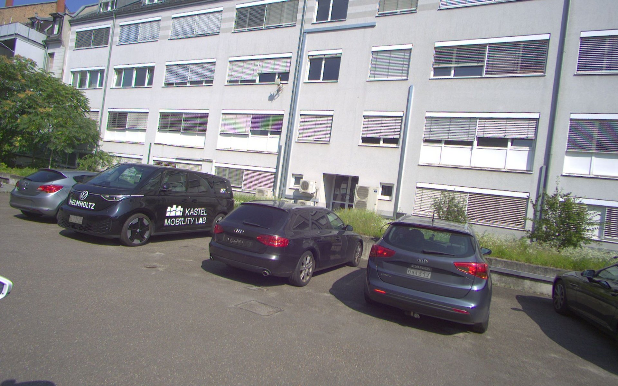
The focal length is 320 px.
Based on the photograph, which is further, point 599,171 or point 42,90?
point 42,90

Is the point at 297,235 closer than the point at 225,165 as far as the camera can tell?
Yes

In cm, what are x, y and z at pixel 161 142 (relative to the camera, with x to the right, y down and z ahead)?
(-984, -376, 2103)

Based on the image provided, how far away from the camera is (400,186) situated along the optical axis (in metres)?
14.4

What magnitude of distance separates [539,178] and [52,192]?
16134 millimetres

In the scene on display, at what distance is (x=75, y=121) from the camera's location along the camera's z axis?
775 inches

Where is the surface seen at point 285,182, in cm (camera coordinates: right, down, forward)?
(-134, -97, 1685)

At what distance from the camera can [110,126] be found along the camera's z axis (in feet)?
76.7

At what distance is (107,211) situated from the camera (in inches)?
262

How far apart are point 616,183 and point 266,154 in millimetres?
14837

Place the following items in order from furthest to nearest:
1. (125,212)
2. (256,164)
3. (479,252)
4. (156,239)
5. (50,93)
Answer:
(50,93)
(256,164)
(156,239)
(125,212)
(479,252)

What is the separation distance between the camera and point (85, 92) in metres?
21.7

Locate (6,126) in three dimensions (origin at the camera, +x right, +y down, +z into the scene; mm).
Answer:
(-17776, -4243, 18613)

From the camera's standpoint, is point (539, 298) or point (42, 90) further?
point (42, 90)

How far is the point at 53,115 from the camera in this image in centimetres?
1921

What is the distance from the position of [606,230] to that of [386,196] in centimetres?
806

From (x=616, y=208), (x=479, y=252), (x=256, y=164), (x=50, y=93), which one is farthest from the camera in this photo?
(x=50, y=93)

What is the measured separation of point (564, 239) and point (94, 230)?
1325cm

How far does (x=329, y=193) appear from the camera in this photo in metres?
17.2

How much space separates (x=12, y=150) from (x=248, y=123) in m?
14.5

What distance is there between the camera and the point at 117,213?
22.1ft

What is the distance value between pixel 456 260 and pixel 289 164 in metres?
13.3

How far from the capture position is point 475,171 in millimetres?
13312
